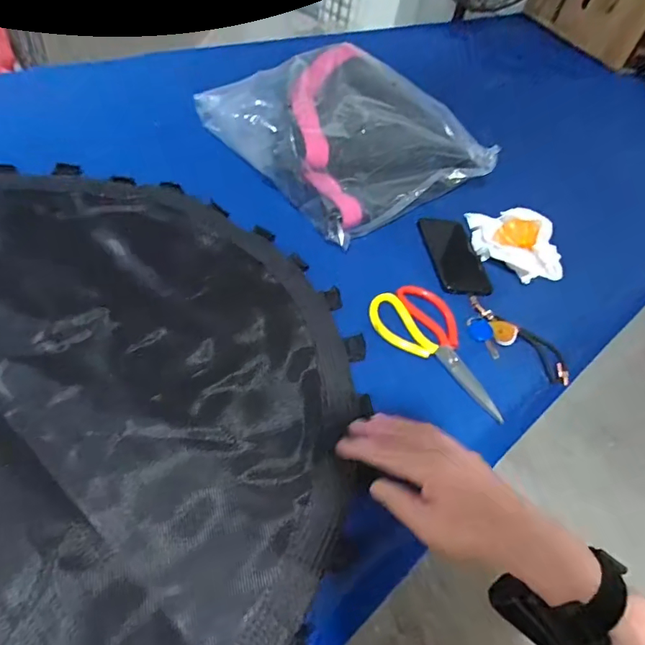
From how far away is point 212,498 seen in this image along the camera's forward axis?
0.42m

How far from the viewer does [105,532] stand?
0.40 metres

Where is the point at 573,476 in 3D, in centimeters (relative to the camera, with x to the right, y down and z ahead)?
(73.5, 45.3, 137.6)

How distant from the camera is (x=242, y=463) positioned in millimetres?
450

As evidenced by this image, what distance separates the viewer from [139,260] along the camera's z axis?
0.59 m

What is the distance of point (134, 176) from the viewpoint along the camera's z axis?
702 millimetres

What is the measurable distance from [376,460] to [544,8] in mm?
1995

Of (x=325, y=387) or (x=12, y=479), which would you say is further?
(x=325, y=387)

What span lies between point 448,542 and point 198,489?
8.79 inches

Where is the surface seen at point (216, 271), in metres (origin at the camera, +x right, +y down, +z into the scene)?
(-0.137, -0.065, 0.604)

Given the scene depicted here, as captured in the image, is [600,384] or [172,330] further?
[600,384]

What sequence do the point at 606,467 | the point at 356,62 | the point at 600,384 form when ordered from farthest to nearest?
1. the point at 600,384
2. the point at 606,467
3. the point at 356,62

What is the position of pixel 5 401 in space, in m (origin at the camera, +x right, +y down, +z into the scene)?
(-0.307, 0.076, 0.455)

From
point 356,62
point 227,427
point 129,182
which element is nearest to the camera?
point 227,427

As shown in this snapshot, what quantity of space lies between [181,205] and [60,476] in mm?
391

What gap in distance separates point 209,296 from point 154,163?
0.981 feet

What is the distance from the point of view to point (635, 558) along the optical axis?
1.27 m

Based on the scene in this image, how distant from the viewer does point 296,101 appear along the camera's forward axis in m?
0.74

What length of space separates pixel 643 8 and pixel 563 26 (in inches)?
14.09

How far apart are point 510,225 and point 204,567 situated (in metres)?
0.62

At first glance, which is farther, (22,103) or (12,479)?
(22,103)

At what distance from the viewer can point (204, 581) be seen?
0.38 m

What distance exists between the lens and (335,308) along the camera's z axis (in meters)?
0.61
